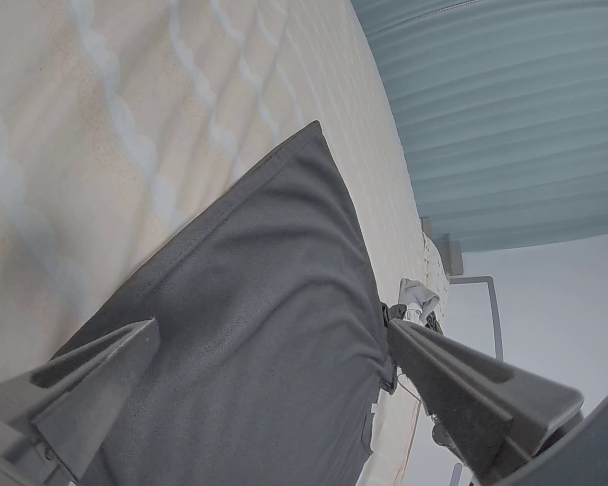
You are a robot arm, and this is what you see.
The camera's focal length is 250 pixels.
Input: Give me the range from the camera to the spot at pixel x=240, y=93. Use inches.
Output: 8.1 in
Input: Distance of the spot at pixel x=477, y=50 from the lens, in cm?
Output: 99.2 cm
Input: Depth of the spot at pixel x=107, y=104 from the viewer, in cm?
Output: 10.3 cm
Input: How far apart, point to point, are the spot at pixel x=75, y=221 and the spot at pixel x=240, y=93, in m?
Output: 0.184 m
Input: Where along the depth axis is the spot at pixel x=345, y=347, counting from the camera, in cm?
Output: 37.5 cm
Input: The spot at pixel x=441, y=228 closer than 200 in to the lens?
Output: Yep
